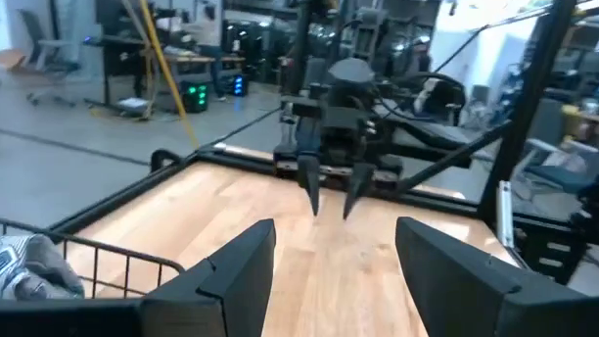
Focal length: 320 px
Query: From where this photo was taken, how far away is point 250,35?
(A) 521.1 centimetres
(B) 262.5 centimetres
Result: A
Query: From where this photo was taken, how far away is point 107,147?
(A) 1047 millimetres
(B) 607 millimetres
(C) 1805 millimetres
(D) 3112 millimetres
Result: D
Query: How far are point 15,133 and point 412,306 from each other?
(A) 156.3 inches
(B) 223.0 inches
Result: A
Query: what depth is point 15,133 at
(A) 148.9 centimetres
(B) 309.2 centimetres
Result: B
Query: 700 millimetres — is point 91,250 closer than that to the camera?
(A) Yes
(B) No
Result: A
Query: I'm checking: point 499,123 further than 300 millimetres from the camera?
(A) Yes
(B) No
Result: A
